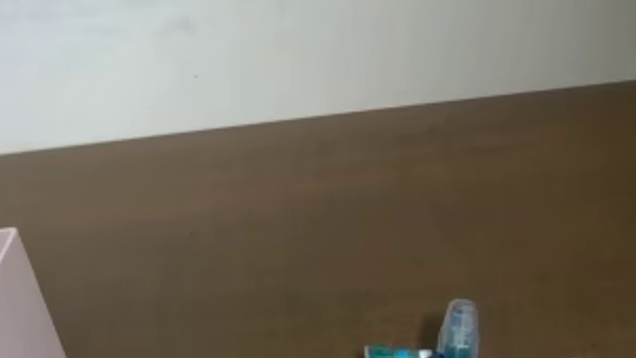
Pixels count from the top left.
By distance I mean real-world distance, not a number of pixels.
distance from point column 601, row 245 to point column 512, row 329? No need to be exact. approximately 4 in
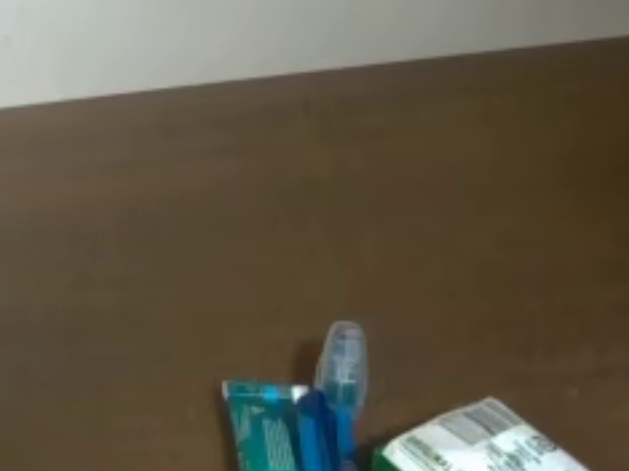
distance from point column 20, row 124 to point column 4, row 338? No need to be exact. approximately 9 in
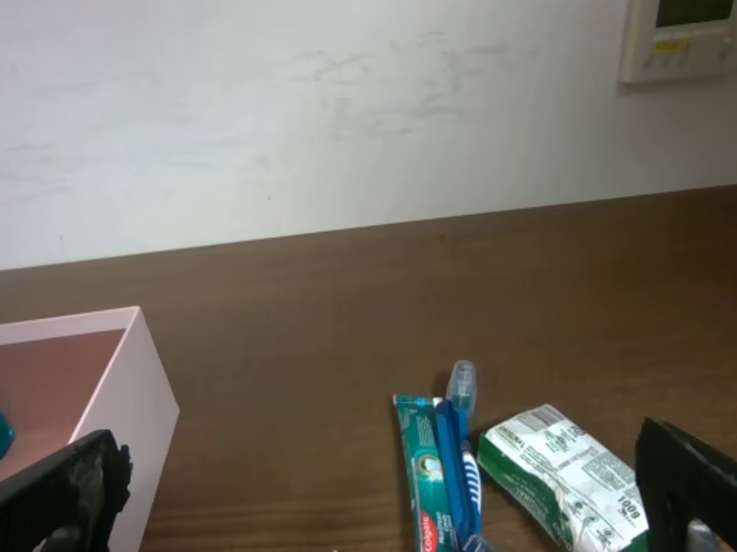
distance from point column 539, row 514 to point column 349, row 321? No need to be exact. approximately 9 in
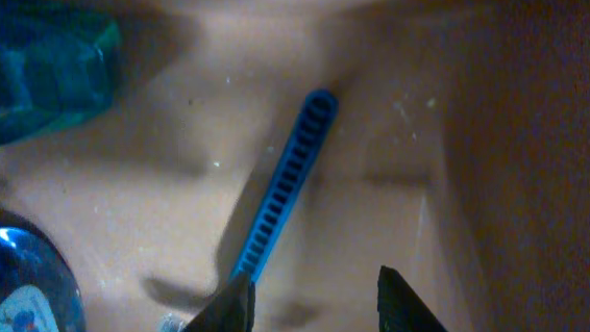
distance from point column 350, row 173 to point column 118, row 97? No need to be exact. approximately 4 in
